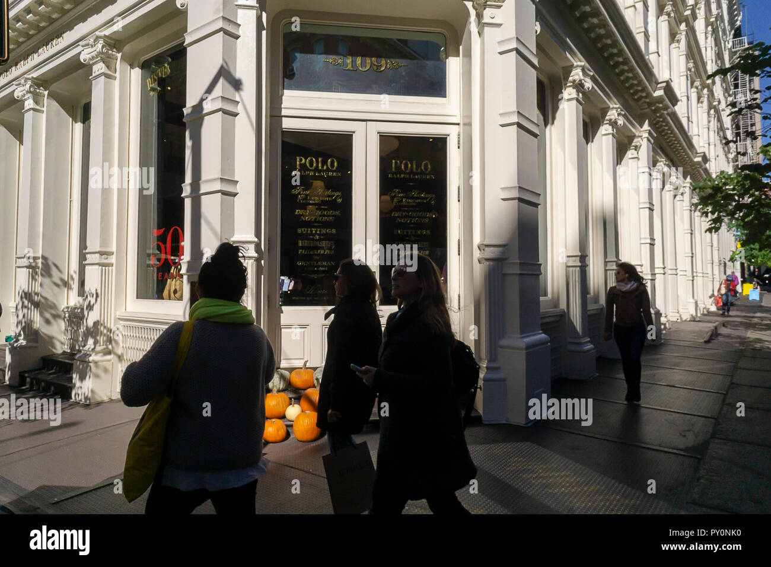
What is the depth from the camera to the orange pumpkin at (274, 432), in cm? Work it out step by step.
Opposite edges: (263, 432), (288, 432)
True size across the line of sight ≈ 26.4 cm
Apparent size = 288 − 263 = 25 px
Focal length ≈ 470 px
Distance = focal length × true size ÷ apparent size = 470 × 26.4 ÷ 25 = 496.3 cm
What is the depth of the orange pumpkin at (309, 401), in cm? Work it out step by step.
Opposite edges: (309, 388), (309, 411)
True size across the line of sight ≈ 26.5 cm
Apparent size = 411 − 388 = 23 px
Distance = focal length × true size ÷ apparent size = 470 × 26.5 ÷ 23 = 541.5 cm
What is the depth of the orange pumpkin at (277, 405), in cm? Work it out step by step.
Opposite edges: (278, 392), (278, 419)
True size across the line of sight ≈ 30.8 cm
Apparent size = 419 − 392 = 27 px
Distance = focal length × true size ÷ apparent size = 470 × 30.8 ÷ 27 = 536.1 cm
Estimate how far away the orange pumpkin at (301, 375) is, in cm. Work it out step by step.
Opposite edges: (305, 360), (305, 390)
True size across the line of sight ≈ 37.6 cm
Apparent size = 390 − 360 = 30 px
Distance = focal length × true size ÷ apparent size = 470 × 37.6 ÷ 30 = 589.1 cm
